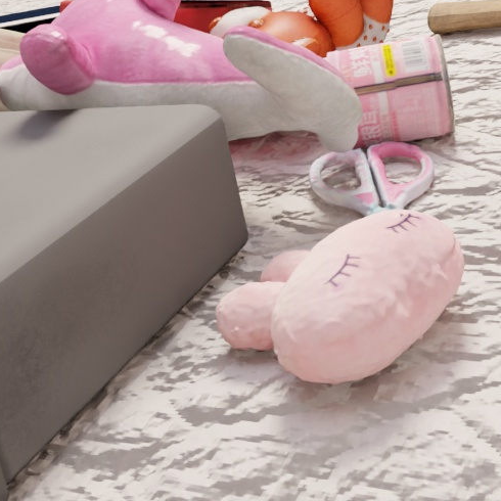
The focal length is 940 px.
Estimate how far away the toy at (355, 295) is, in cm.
41.8
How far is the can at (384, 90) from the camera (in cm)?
61.6
